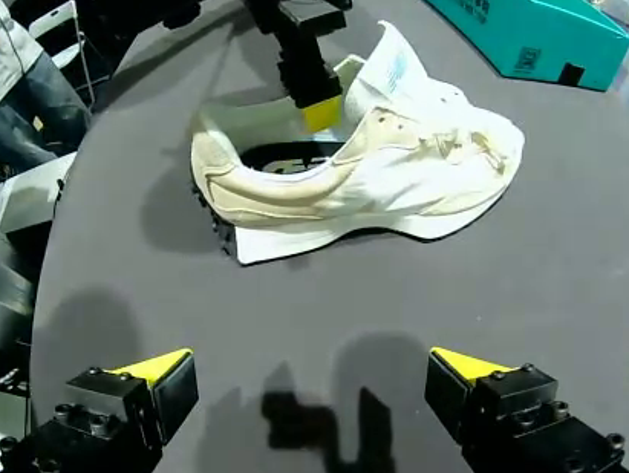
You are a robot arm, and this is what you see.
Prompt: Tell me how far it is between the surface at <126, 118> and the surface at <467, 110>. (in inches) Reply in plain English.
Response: The straight-line distance between the surface at <126, 118> and the surface at <467, 110> is 16.1 inches.

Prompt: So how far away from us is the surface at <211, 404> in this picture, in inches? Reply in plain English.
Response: Along the camera's viewing axis, the surface at <211, 404> is 8.0 inches out.

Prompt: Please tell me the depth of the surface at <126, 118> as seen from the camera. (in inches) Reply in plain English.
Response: The distance from the camera to the surface at <126, 118> is 14.5 inches.

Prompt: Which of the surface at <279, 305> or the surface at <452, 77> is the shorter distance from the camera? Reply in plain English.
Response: Weighing the surface at <279, 305> against the surface at <452, 77> for camera distance, the nearer is the surface at <279, 305>.

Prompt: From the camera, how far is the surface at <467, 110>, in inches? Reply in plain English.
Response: The surface at <467, 110> sits 8.4 inches from the camera.

